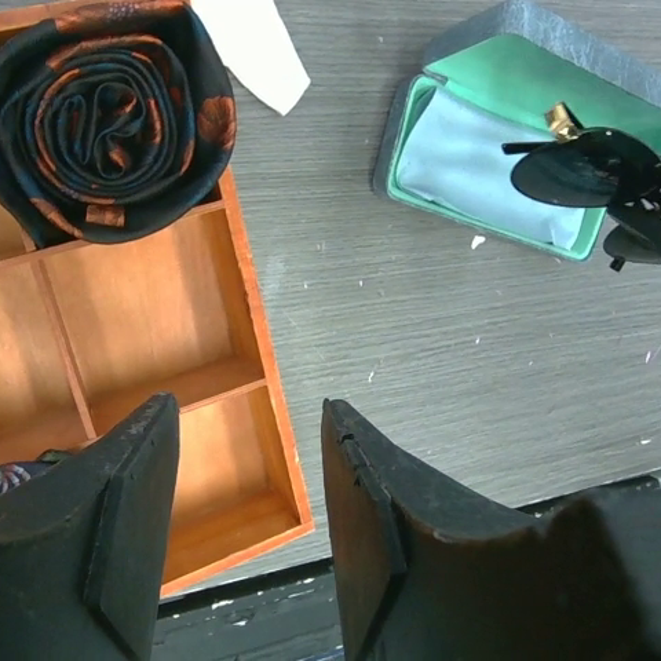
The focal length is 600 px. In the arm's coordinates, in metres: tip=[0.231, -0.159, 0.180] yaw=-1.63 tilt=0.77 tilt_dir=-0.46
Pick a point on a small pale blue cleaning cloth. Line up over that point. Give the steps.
Small pale blue cleaning cloth: at (453, 168)
Where the gripper would land: (136, 316)
Gap right in the image ~ 0.183 m
Gap up in the image ~ 0.078 m
Image right, in the arm's axes = (cos(yaw), sin(yaw)) = (cos(-1.63), sin(-1.63)) = (-0.059, -0.998)
Image up, in the arm's axes = (-sin(yaw), cos(yaw)) = (0.998, -0.059)
Move = gap right * image right + gap up * image up = 0.183 * (-0.059, -0.998) + 0.078 * (0.998, -0.059) = (0.067, -0.187) m
New position = tip + move = (0.231, -0.159) + (0.067, -0.187) = (0.298, -0.346) m
Distance to move = sqrt(0.067**2 + (-0.187)**2) = 0.199 m
Already lined up (within 0.02 m)? 0.199 >= 0.02, so no
